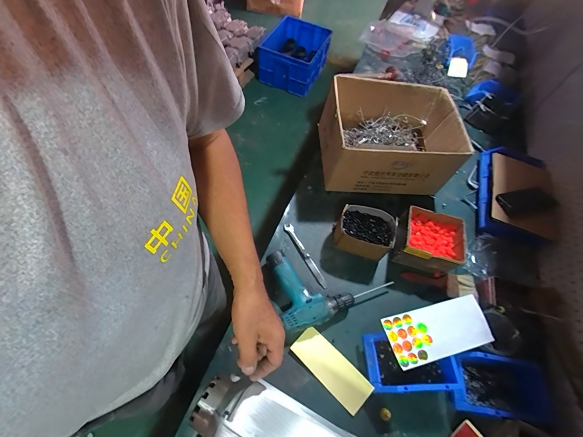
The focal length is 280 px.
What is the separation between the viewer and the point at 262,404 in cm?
42.7

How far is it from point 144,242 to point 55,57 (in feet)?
0.405

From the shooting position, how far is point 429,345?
0.609 meters

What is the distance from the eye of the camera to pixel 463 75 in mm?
1249

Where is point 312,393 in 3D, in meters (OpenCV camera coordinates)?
(0.046, 0.382, 0.615)

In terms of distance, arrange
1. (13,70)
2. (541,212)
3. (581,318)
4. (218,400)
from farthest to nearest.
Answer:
(541,212)
(581,318)
(218,400)
(13,70)

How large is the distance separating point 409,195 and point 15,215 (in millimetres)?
934

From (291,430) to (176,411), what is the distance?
856 mm

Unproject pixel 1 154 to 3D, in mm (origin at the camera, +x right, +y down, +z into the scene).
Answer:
(-133, -29, 129)

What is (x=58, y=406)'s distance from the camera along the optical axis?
19.8cm

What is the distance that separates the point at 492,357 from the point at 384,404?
0.845ft

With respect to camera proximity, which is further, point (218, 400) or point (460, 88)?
point (460, 88)

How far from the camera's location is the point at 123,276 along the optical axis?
0.696 ft

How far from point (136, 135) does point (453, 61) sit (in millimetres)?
1474

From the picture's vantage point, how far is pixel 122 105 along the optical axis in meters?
0.184

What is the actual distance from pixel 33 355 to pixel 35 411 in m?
0.047

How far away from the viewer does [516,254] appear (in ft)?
2.744

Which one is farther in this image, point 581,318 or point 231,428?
point 581,318

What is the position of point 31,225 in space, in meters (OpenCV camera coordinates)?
(-0.131, 0.003, 0.142)

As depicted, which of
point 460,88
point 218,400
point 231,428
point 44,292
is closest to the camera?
point 44,292

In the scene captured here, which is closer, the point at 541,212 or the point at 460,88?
the point at 541,212

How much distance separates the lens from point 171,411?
1.032 meters

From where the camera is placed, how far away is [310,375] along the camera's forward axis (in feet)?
2.050
